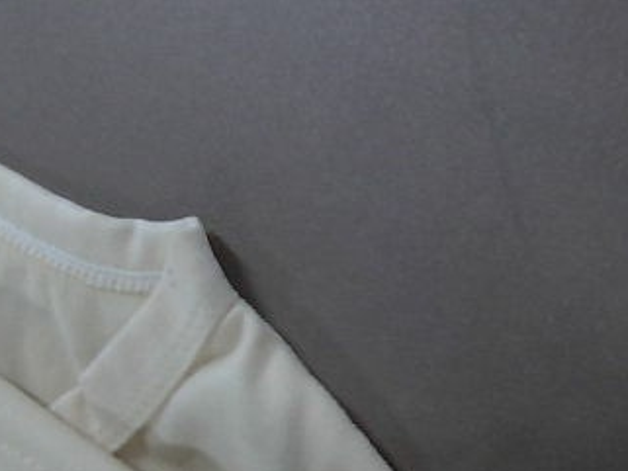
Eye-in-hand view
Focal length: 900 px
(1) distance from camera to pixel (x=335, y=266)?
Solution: 18.2 cm.
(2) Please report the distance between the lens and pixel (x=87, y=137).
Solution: 21.7 cm.
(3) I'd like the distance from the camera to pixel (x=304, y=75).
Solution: 19.3 cm.
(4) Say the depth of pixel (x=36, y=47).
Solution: 22.9 cm.
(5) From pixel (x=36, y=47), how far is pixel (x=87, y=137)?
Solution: 2.9 cm.
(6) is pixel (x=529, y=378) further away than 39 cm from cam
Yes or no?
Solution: No.
